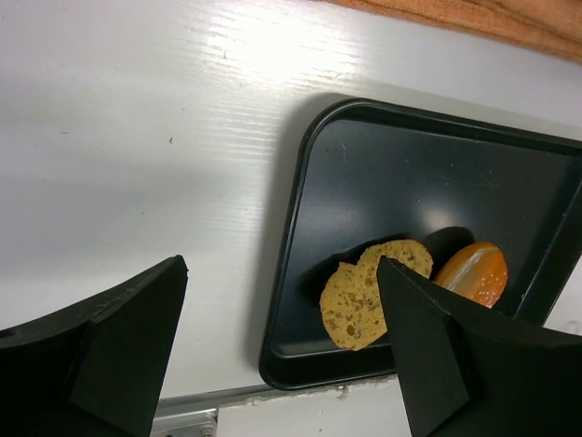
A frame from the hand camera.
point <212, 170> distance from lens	231 millimetres
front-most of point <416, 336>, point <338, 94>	point <416, 336>
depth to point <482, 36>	254 millimetres
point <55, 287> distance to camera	227 millimetres
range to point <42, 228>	211 millimetres
